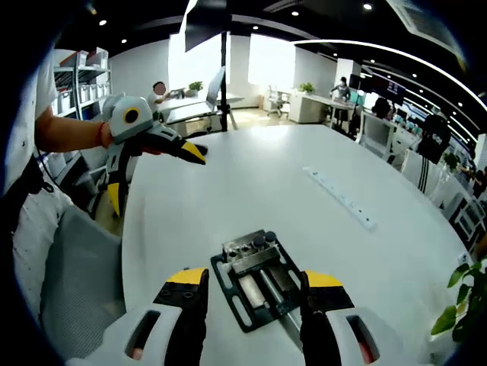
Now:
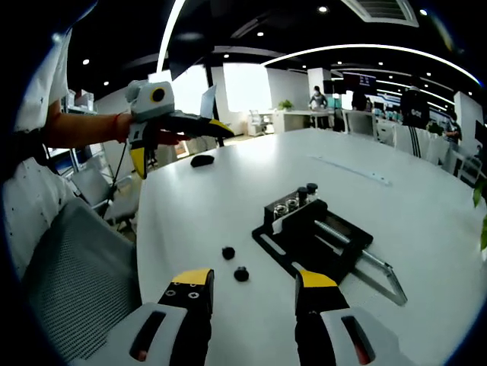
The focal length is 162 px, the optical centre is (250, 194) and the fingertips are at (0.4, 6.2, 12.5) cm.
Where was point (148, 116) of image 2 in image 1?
[125, 136]
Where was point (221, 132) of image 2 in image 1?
[192, 157]
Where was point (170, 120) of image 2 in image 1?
[146, 139]
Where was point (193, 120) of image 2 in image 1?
[168, 140]
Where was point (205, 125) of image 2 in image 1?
[178, 148]
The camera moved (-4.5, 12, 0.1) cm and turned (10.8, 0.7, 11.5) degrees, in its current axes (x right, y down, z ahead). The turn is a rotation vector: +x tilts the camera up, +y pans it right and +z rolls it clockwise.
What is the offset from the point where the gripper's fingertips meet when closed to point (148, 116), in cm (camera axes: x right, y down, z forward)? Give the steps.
Same point in image 1: (125, 136)
Lens distortion: too large to triangulate
Depth by eye ≈ 20.4 cm
Right of the camera ≈ -16.7 cm
Down from the camera ≈ -12.9 cm
Offset = (right, down, depth) - fingertips = (-16.7, -12.9, 20.4) - (0.4, 6.2, 12.5) = (-17.1, -19.1, 7.9) cm
Between the fingers? no
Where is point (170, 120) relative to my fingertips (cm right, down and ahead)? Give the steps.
Same point in image 1: (146, 139)
Lens distortion: too large to triangulate
Depth by eye ≈ 23.3 cm
Right of the camera ≈ -13.9 cm
Down from the camera ≈ -12.7 cm
Offset = (right, down, depth) - fingertips = (-13.9, -12.7, 23.3) - (0.4, 6.2, 12.5) = (-14.3, -18.9, 10.8) cm
Between the fingers? no
